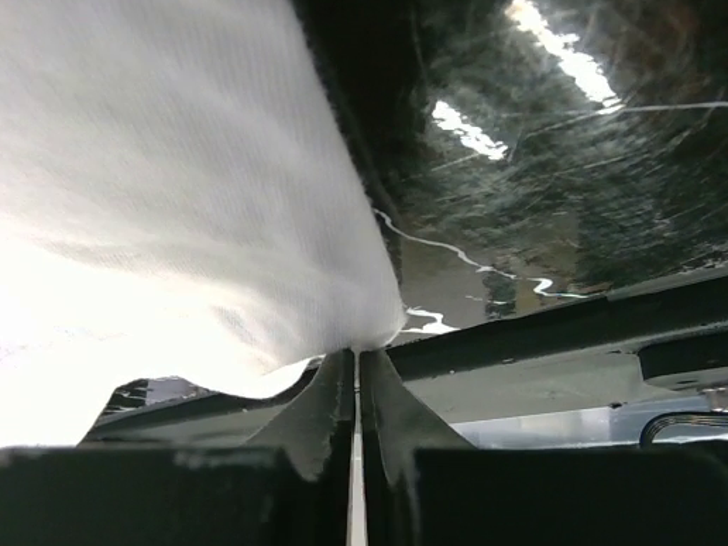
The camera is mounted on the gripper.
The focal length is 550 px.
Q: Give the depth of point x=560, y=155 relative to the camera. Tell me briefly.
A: Roughly 6.8 cm.
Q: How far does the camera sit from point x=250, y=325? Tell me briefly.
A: Roughly 11.5 cm from the viewpoint.
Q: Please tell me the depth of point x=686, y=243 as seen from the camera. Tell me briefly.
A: I'd say 9.4 cm.
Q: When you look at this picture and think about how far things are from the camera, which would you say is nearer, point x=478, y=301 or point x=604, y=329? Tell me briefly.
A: Point x=478, y=301.
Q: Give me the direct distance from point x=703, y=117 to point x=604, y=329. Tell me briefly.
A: That's roughly 10.9 cm.
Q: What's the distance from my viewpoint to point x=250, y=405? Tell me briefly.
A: Maybe 28.6 cm.
